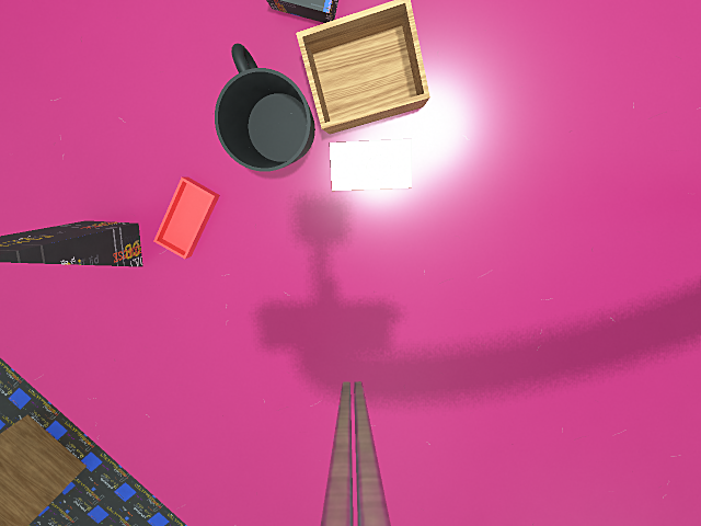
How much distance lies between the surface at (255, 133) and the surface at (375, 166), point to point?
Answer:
12 cm
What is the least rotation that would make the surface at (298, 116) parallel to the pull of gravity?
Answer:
90°
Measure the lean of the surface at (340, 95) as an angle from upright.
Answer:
90°
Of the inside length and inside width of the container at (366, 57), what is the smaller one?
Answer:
7 cm
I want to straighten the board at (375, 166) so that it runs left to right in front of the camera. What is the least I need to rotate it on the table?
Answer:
2°
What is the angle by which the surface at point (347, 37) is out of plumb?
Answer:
1°
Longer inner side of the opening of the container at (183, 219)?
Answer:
7 cm
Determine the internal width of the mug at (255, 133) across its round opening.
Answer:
7 cm
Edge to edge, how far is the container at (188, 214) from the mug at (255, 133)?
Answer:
6 cm
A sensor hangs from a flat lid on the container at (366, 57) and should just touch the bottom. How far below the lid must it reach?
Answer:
5 cm
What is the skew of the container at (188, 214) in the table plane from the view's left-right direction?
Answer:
60°
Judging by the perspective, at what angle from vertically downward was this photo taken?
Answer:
15°
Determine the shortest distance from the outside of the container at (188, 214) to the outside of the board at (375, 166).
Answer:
12 cm
